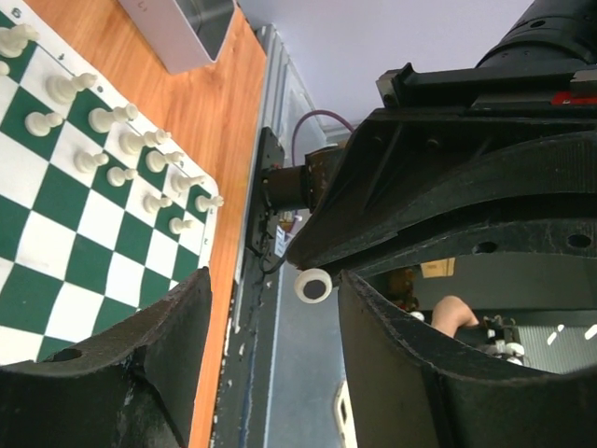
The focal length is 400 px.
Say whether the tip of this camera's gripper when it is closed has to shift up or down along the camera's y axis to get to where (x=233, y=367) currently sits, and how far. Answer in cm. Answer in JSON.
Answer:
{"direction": "down", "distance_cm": 14.9}

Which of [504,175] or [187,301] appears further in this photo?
[504,175]

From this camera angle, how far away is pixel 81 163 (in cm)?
29.0

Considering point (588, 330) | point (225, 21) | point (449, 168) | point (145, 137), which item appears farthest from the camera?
point (588, 330)

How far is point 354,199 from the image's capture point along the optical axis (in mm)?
182

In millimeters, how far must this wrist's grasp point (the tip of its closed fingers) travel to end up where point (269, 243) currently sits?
427

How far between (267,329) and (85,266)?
0.31 m

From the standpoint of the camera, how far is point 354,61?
0.76 meters

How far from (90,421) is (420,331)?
0.07 metres

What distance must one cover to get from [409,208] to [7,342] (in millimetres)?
241

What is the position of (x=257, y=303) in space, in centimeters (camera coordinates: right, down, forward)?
(-5.5, 10.6, 53.4)

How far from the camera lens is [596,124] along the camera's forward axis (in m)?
0.13

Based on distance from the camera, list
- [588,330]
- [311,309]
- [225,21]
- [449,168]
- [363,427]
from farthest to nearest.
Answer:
1. [588,330]
2. [311,309]
3. [225,21]
4. [449,168]
5. [363,427]

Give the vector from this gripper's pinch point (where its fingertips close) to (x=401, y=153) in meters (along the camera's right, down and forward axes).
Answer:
(0.055, -0.050, 0.032)

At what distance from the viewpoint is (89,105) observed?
0.30 m

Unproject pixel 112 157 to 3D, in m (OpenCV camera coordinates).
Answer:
(-0.153, -0.055, 0.323)

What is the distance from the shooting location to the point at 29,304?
24.4 cm

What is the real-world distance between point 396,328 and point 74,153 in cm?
28.2

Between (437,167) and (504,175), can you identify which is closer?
(504,175)

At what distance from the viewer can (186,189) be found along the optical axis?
400 millimetres

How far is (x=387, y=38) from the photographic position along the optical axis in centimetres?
71.7

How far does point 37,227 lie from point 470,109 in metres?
0.26

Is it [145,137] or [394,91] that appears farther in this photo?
[145,137]

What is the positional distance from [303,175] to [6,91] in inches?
14.22

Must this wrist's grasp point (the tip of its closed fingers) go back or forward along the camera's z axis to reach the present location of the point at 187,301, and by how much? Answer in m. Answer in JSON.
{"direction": "back", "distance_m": 0.045}

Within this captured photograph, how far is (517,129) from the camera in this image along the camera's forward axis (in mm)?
147

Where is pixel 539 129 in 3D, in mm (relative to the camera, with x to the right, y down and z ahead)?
(82, -32, 142)
